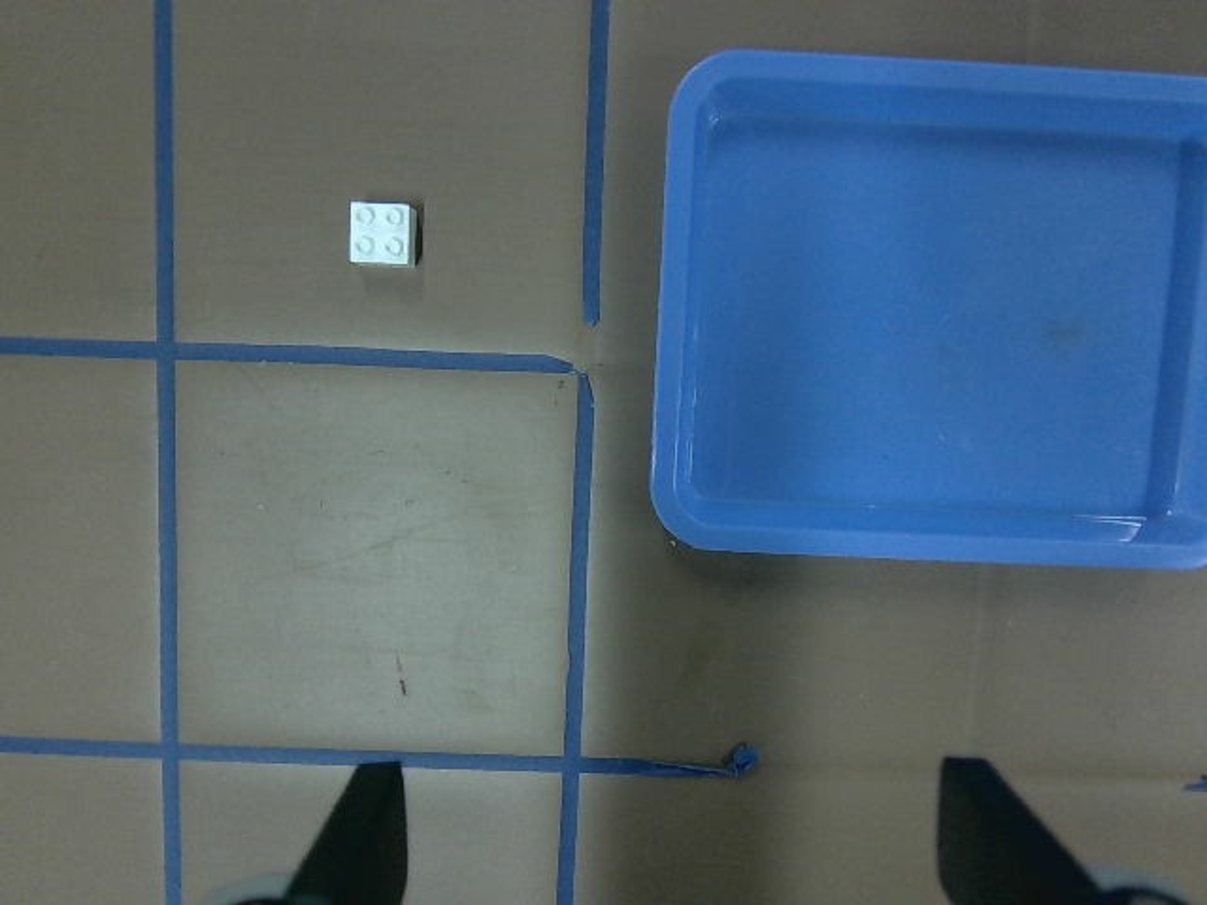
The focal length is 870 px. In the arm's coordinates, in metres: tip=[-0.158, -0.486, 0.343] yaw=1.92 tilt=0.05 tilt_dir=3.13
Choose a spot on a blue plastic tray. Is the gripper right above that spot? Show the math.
Blue plastic tray: at (932, 325)
Where the gripper would land: (623, 515)
Offset right in the picture ≈ 0.179 m
Offset up in the picture ≈ 0.108 m
Picture right, in the arm's axes = (cos(yaw), sin(yaw)) = (cos(1.92), sin(1.92)) = (-0.342, 0.940)
Picture up, in the arm's axes = (-sin(yaw), cos(yaw)) = (-0.940, -0.342)
Move = offset right · picture right + offset up · picture up = 0.179 · (-0.342, 0.940) + 0.108 · (-0.940, -0.342) = (-0.163, 0.131) m
Goal = tip + move = (-0.158, -0.486) + (-0.163, 0.131) = (-0.321, -0.355) m
Distance to move = √((-0.163)² + 0.131²) = 0.209 m
Lined up (within 0.02 m)? 0.209 ≥ 0.02, so no
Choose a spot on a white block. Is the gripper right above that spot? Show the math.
White block: at (383, 227)
Where the gripper would land: (623, 515)
Offset right in the picture ≈ -0.128 m
Offset up in the picture ≈ 0.165 m
Picture right, in the arm's axes = (cos(yaw), sin(yaw)) = (cos(1.92), sin(1.92)) = (-0.342, 0.940)
Picture up, in the arm's axes = (-sin(yaw), cos(yaw)) = (-0.940, -0.342)
Move = offset right · picture right + offset up · picture up = -0.128 · (-0.342, 0.940) + 0.165 · (-0.940, -0.342) = (-0.111, -0.177) m
Goal = tip + move = (-0.158, -0.486) + (-0.111, -0.177) = (-0.269, -0.663) m
Distance to move = √((-0.111)² + (-0.177)²) = 0.209 m
Lined up (within 0.02 m)? 0.209 ≥ 0.02, so no
